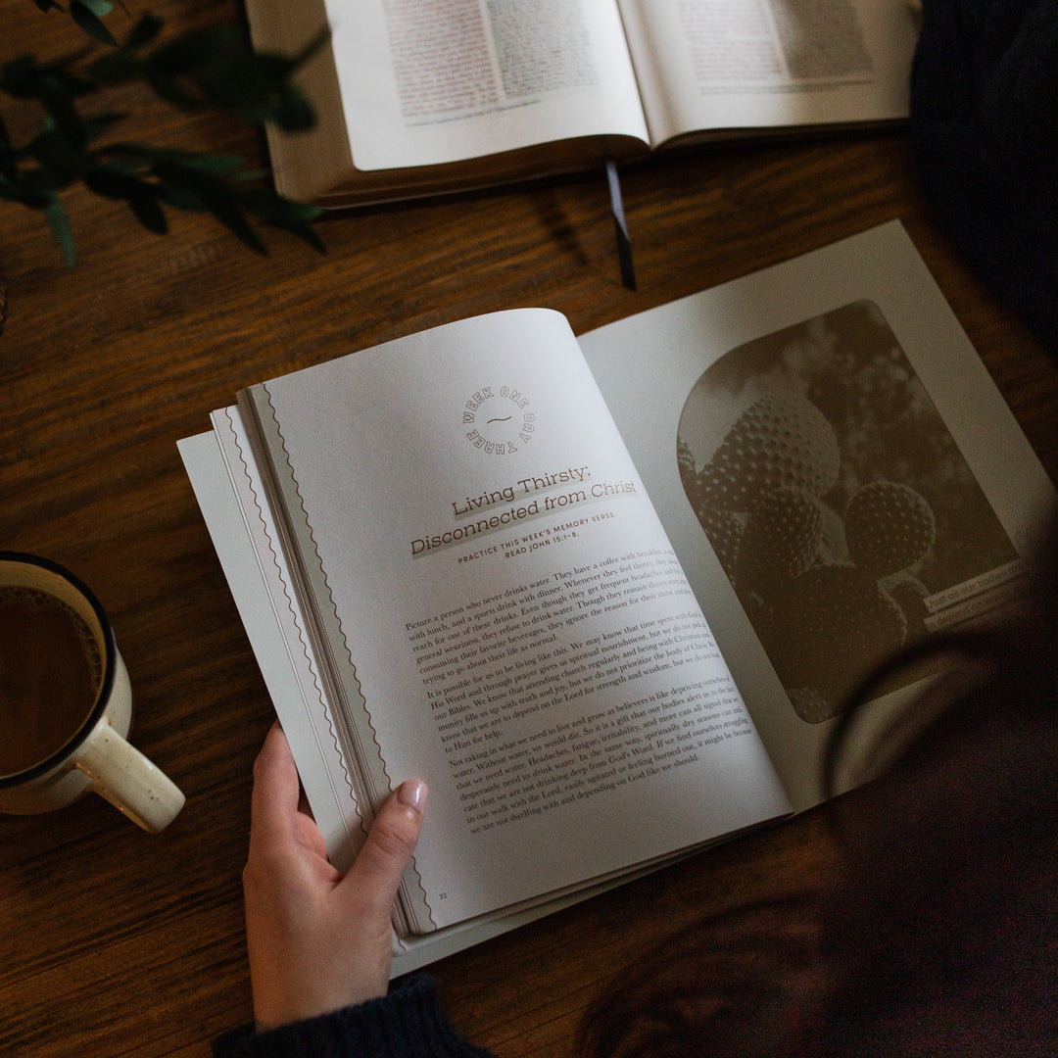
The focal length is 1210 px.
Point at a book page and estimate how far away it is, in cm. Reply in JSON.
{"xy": [507, 615], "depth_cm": 44.1}
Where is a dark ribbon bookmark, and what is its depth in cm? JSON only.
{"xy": [620, 226], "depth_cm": 52.0}
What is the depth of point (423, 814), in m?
0.43
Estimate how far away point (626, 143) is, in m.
0.52
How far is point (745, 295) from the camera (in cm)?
51.5
